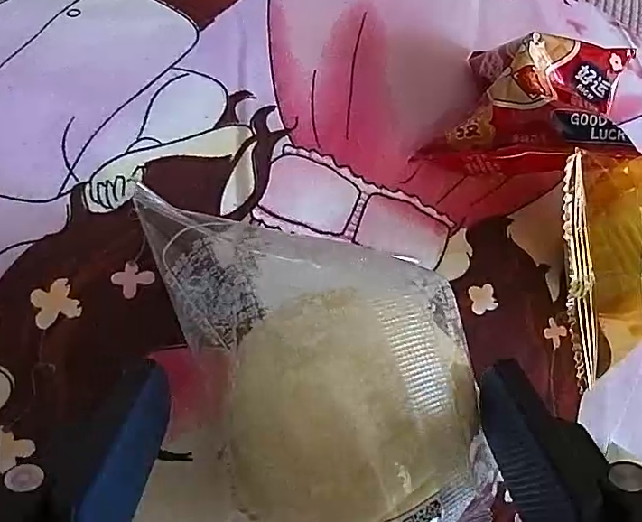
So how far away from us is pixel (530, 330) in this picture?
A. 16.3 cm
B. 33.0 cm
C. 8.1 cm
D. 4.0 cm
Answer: A
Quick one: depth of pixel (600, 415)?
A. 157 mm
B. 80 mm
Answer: A
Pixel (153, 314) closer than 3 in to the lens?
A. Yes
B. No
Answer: B
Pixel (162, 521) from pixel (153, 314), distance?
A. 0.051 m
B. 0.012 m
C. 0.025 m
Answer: A
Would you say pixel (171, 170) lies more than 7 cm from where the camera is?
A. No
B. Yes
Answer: B
